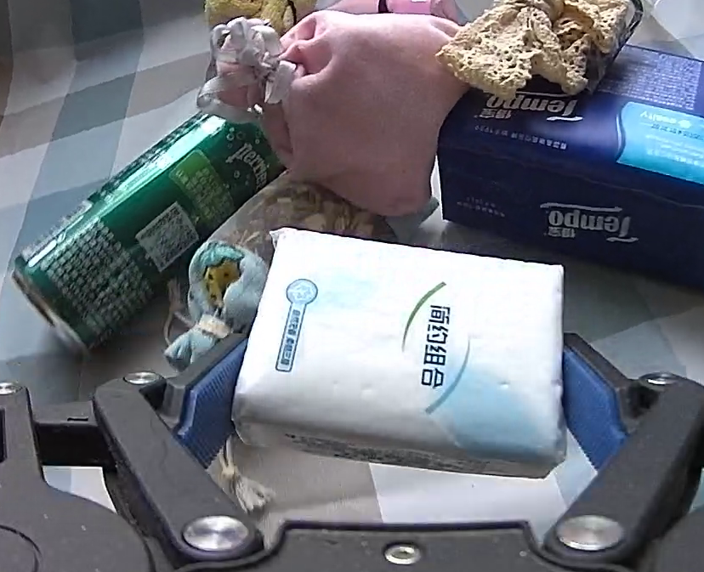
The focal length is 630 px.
delta depth point [635, 90] vs point [393, 409]?
11.5 centimetres

How much distance separates the camera from point [685, 218]?
21.8 centimetres

Ranking point [343, 416] and point [204, 199] by distance from the camera, which comes out farther?
Point [204, 199]

